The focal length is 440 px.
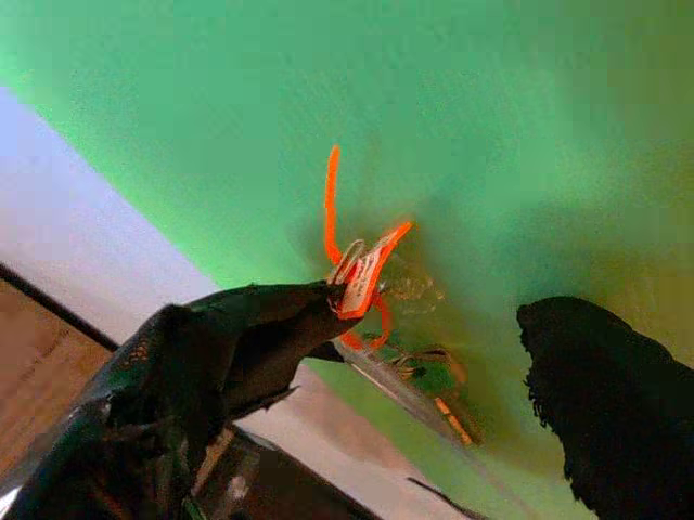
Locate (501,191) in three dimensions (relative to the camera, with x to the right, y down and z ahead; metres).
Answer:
(0.029, -0.012, 0.083)

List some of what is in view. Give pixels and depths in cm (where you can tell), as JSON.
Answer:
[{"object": "orange-looped keys", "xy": [363, 272], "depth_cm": 10.8}, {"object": "clear hook", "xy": [407, 286]}]

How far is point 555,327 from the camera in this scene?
8.5 centimetres

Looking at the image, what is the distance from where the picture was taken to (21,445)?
1.541 feet

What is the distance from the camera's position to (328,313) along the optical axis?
10.9 cm

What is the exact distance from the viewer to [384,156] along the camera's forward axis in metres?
0.090

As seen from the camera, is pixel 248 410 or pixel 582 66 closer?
pixel 582 66

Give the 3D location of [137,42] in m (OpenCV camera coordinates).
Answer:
(-0.048, -0.049, 0.101)

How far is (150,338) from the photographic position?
7.1cm

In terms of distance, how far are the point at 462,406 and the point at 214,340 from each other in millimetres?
121

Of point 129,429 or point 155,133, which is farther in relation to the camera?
point 155,133

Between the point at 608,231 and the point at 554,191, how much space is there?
0.53 inches

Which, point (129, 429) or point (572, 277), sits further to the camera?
point (572, 277)

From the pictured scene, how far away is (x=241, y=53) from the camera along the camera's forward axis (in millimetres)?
87

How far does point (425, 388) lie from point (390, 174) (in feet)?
0.334

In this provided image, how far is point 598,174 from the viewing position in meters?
0.072

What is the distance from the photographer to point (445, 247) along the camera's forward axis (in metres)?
0.103
